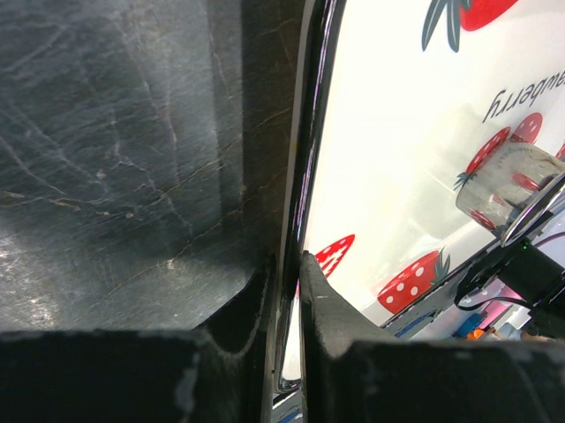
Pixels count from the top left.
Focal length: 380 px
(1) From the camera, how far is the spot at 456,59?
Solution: I'd estimate 132 millimetres.
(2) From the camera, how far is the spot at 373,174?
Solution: I'd estimate 150 millimetres.
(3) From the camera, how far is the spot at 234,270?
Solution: I'd estimate 139 millimetres.
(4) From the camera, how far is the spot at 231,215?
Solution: I'd estimate 118 millimetres.
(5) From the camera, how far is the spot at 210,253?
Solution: I'd estimate 124 millimetres.
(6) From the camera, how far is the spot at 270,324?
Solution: I'd estimate 80 millimetres.
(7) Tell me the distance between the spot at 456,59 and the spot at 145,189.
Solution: approx 113 millimetres
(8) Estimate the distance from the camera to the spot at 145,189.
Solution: The depth is 93 millimetres.
